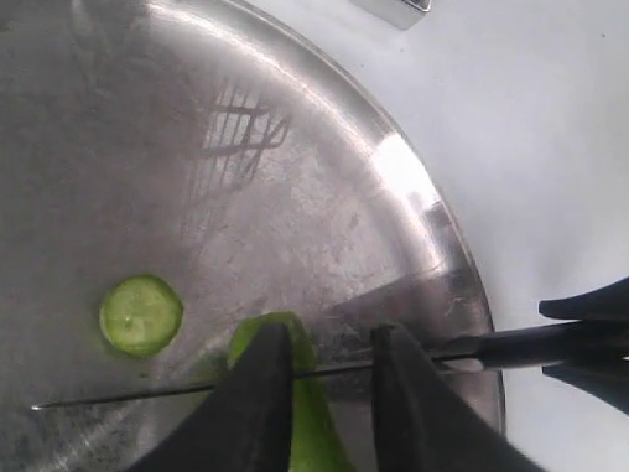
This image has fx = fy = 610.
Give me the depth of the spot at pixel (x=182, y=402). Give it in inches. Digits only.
7.1
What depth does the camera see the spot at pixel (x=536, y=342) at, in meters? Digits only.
0.191
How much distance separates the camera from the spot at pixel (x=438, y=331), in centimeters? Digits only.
23.2
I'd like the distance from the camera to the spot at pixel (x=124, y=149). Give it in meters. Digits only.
0.189
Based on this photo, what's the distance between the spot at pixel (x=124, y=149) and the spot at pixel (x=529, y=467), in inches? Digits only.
6.0
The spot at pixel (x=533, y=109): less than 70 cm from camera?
yes
